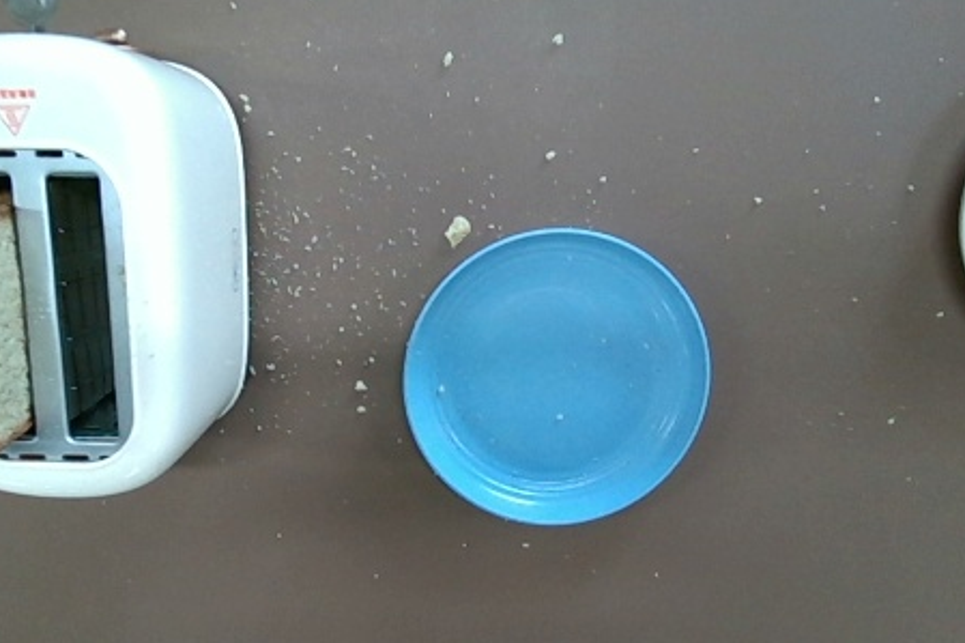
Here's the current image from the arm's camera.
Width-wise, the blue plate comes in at 7.8 inches.
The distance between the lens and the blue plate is 21.6 inches.
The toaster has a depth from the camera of 14.7 inches.
